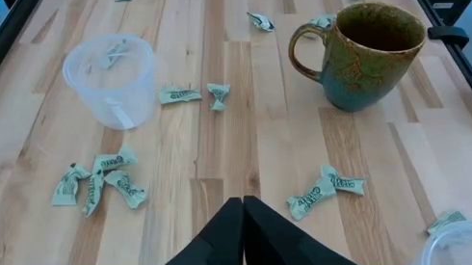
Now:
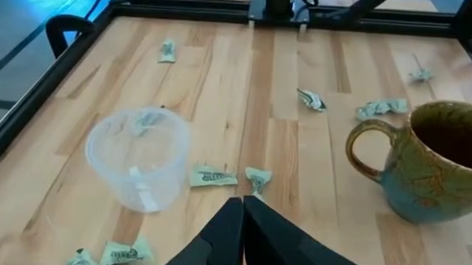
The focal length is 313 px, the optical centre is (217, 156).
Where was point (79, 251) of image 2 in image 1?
[72, 165]
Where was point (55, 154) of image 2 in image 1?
[32, 93]
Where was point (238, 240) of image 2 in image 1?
on the gripper
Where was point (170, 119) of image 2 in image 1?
[136, 44]
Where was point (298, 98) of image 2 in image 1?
[249, 22]
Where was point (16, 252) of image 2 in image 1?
[17, 174]
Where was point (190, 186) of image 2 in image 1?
[160, 104]
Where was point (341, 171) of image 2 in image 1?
[289, 78]
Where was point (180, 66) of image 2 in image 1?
[137, 3]
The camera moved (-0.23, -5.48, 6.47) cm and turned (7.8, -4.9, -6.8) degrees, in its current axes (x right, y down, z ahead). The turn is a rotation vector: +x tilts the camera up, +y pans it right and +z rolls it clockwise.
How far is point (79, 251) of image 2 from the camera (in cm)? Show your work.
In image 1: (72, 165)
Lens distortion: small
Without the rotation = (72, 165) rotated by (-7.8, 4.9, 6.8) degrees = (100, 192)
Parallax in y = 192 − 251 = -59 px
Pixels from centre = 192 − 156 = 36 px
Depth = (focal length × move down − pixels from centre × move ahead) / parallax = (313 × (-5.48) − 36 × 6.47) / (-59) = (-1715.24 − 232.92) / (-59) = -1948.16 / (-59) = 33.0 cm
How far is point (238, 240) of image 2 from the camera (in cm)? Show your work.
In image 1: it moves with the camera, so can't triangulate
Estimated depth ≈ 7.2 cm
